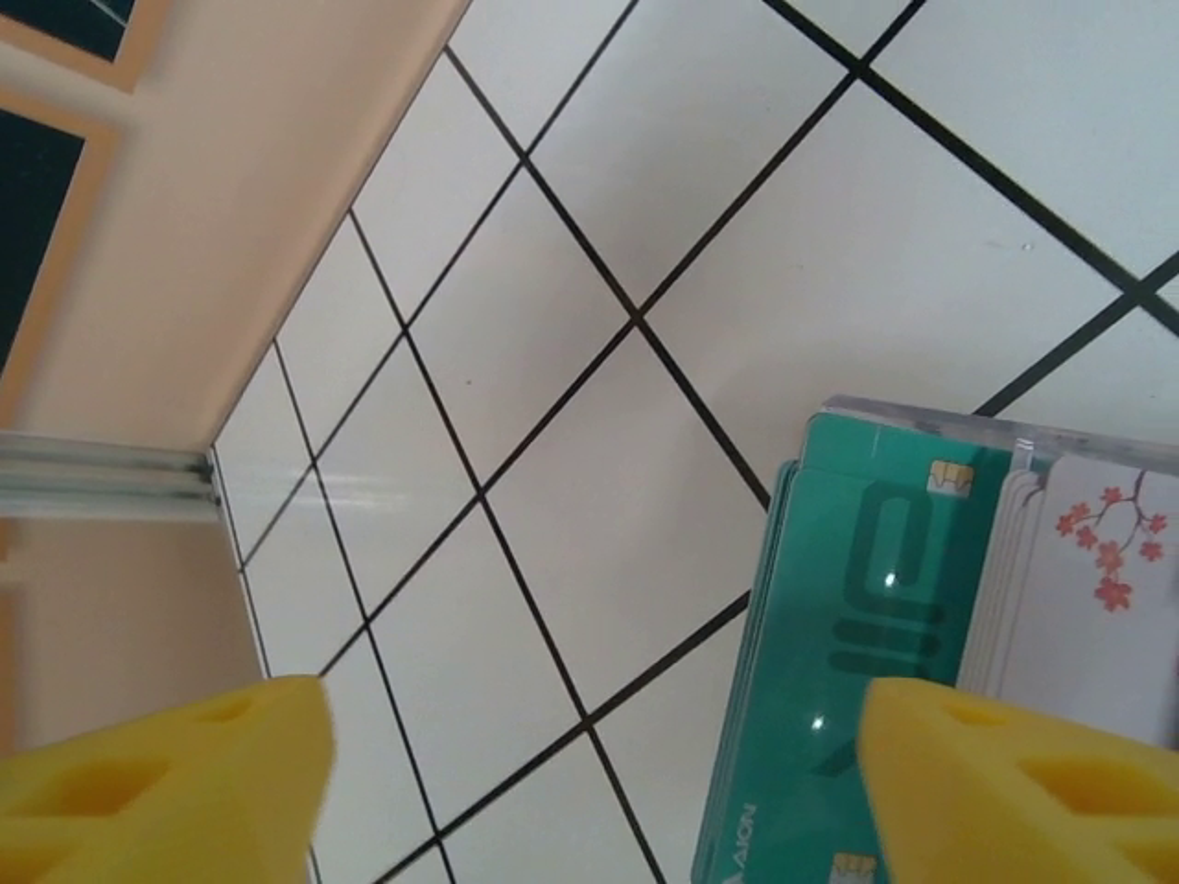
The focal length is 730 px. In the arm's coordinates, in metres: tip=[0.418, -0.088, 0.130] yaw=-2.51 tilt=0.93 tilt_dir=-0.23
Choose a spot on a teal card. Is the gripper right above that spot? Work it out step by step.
Teal card: at (863, 586)
Going straight down, the gripper lands at: (784, 674)
Offset right in the image ≈ 0.014 m
Offset up in the image ≈ 0.016 m
Image right, in the arm's axes = (cos(yaw), sin(yaw)) = (cos(-2.51), sin(-2.51)) = (-0.807, -0.590)
Image up, in the arm's axes = (-sin(yaw), cos(yaw)) = (0.590, -0.807)
Move = offset right · image right + offset up · image up = 0.014 · (-0.807, -0.590) + 0.016 · (0.590, -0.807) = (-0.002, -0.021) m
Target = tip + move = (0.418, -0.088) + (-0.002, -0.021) = (0.416, -0.109) m
Length of the move = √((-0.002)² + (-0.021)²) = 0.021 m
Lined up (within 0.02 m)? 0.021 ≥ 0.02, so no
